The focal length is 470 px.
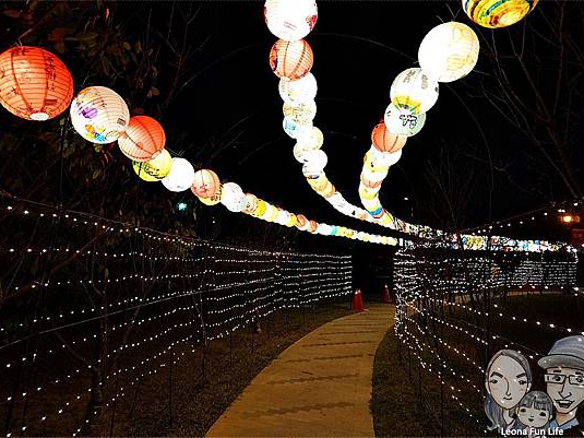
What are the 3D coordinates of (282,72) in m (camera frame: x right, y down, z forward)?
(-0.10, -1.41, 4.50)

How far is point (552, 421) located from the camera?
335 centimetres

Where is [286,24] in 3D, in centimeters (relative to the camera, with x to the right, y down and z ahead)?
(-4, -154, 370)

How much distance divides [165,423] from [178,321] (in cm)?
738

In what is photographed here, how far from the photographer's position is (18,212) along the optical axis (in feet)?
10.3

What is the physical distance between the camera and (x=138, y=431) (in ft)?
16.6

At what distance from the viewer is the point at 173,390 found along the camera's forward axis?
6.54m

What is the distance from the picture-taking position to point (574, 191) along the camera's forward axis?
3884 mm

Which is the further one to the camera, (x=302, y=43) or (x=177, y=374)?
(x=177, y=374)

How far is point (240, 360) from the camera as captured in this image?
8.63 meters

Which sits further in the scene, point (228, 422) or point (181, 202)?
point (181, 202)

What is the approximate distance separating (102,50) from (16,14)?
3.03 feet

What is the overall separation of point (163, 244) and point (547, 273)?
22945 mm

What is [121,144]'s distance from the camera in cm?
401

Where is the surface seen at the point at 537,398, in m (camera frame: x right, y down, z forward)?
(1.78, 1.30, 3.44)

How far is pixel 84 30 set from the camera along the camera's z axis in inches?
132

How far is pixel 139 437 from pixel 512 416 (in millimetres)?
3627

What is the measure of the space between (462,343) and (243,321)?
5.69 m

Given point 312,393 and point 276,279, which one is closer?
point 312,393

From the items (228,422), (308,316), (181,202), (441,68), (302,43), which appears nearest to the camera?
(441,68)

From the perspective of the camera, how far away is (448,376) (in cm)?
769

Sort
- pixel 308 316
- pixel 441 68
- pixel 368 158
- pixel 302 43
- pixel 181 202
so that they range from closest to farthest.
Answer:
pixel 441 68, pixel 302 43, pixel 368 158, pixel 181 202, pixel 308 316

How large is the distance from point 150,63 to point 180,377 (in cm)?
472
